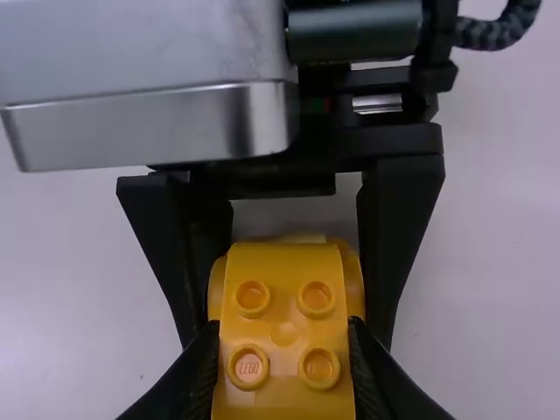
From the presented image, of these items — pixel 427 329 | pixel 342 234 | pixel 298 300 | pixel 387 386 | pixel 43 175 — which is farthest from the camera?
pixel 43 175

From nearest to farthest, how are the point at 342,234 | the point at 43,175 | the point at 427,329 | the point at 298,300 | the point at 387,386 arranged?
the point at 387,386
the point at 298,300
the point at 427,329
the point at 342,234
the point at 43,175

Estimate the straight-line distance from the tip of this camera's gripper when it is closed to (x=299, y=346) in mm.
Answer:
12

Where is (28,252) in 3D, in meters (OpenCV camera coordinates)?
(-0.131, 0.020, 0.176)

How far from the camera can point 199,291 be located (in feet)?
0.377

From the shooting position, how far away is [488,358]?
0.407 feet

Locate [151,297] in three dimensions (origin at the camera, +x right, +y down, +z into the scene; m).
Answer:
(-0.058, 0.037, 0.154)

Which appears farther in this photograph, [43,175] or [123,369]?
[43,175]

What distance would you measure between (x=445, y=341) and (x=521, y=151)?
10.8 cm

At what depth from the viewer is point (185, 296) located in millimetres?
113

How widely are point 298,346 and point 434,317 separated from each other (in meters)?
0.076

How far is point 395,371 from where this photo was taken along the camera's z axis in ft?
0.210

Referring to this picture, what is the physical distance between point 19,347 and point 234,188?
0.120 meters

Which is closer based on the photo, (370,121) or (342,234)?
(370,121)

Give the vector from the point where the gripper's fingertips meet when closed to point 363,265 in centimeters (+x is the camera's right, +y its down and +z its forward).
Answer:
(2.6, -1.8, 1.7)

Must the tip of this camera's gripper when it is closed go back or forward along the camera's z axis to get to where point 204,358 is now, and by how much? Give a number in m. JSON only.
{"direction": "back", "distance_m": 0.024}

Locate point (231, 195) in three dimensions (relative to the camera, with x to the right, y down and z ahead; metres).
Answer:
(-0.019, -0.007, 0.131)

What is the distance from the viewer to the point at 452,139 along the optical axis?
181mm

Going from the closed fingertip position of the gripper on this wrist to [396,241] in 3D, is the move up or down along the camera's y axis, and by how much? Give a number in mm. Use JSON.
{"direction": "up", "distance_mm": 27}

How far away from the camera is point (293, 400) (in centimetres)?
7.7

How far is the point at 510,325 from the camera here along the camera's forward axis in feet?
0.423

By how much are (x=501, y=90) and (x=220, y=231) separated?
181 millimetres

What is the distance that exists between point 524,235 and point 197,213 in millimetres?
138

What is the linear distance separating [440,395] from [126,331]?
12.6 centimetres

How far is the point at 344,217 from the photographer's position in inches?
6.46

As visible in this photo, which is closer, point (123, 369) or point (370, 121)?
point (370, 121)

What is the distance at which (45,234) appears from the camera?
0.592 feet
